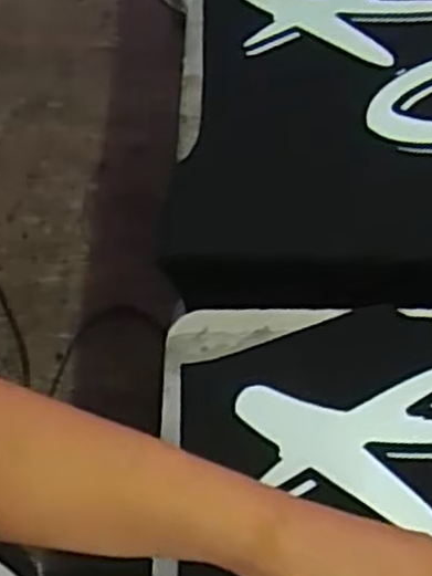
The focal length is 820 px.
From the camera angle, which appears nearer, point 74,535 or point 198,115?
point 74,535

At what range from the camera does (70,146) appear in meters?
1.705

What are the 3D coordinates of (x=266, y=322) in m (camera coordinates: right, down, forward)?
(0.041, 0.027, 0.662)

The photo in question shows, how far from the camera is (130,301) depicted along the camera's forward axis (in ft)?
4.904

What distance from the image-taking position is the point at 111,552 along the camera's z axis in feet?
1.238

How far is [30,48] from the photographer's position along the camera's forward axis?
1847mm

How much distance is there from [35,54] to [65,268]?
56.3 centimetres

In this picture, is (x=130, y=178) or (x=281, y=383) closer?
(x=281, y=383)

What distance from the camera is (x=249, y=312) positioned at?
668mm

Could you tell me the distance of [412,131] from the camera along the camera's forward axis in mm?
754

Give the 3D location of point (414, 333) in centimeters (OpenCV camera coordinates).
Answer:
(16.0, 3.6, 65.3)

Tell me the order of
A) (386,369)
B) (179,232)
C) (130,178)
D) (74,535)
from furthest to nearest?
(130,178), (179,232), (386,369), (74,535)

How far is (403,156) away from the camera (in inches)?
29.19

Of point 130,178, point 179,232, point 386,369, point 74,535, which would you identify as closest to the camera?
point 74,535

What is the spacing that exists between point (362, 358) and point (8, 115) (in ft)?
4.333

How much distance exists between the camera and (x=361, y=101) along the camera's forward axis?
76.4 centimetres

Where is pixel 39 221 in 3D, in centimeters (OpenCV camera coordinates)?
(-34.7, -13.1, 162.7)

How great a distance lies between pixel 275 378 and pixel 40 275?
3.356 ft

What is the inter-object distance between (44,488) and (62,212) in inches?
52.40

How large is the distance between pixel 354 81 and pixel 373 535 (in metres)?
0.519

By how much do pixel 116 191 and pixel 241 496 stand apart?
131.9cm

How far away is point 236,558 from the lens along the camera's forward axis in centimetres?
35.9

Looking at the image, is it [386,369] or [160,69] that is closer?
[386,369]
